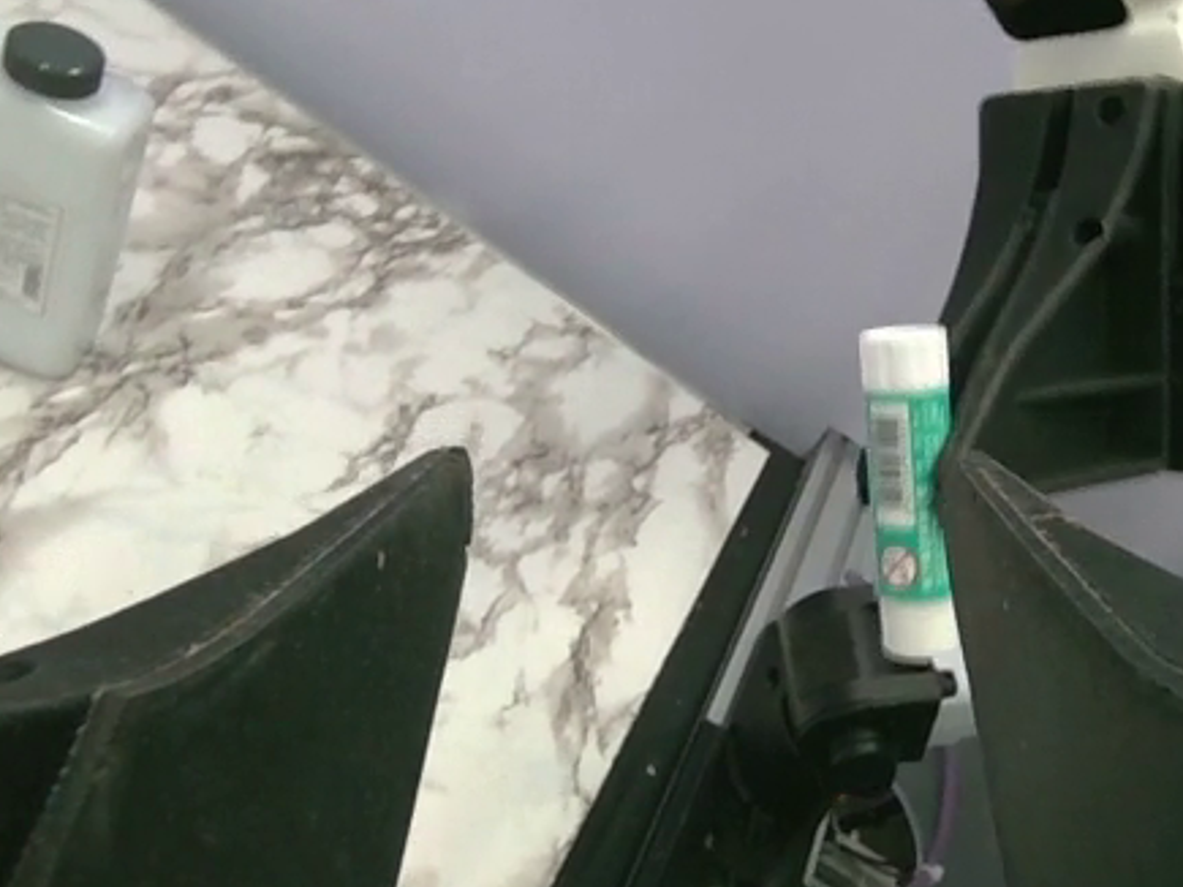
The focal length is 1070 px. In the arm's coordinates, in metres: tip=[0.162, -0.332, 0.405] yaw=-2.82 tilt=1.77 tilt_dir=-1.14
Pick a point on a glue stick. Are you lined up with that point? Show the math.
Glue stick: at (901, 355)
Where the gripper would land if lowered straight down: below the picture
Offset right in the picture ≈ 0.052 m
Offset up in the picture ≈ 0.075 m
Picture right, in the arm's axes = (cos(yaw), sin(yaw)) = (cos(-2.82), sin(-2.82)) = (-0.949, -0.316)
Picture up, in the arm's axes = (-sin(yaw), cos(yaw)) = (0.316, -0.949)
Move = offset right × picture right + offset up × picture up = 0.052 × (-0.949, -0.316) + 0.075 × (0.316, -0.949) = (-0.026, -0.088) m
Target = tip + move = (0.162, -0.332) + (-0.026, -0.088) = (0.136, -0.420) m
Distance to move = √((-0.026)² + (-0.088)²) = 0.092 m
Lined up (within 0.02 m)? 0.092 ≥ 0.02, so no
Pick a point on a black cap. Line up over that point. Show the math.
Black cap: at (50, 58)
Where the gripper would land if lowered straight down: below the picture
Offset right in the picture ≈ -0.211 m
Offset up in the picture ≈ 0.307 m
Picture right, in the arm's axes = (cos(yaw), sin(yaw)) = (cos(-2.82), sin(-2.82)) = (-0.949, -0.316)
Picture up, in the arm's axes = (-sin(yaw), cos(yaw)) = (0.316, -0.949)
Move = offset right × picture right + offset up × picture up = -0.211 × (-0.949, -0.316) + 0.307 × (0.316, -0.949) = (0.297, -0.225) m
Target = tip + move = (0.162, -0.332) + (0.297, -0.225) = (0.459, -0.557) m
Distance to move = √(0.297² + (-0.225)²) = 0.373 m
Lined up before the move (within 0.02 m)? 0.373 ≥ 0.02, so no
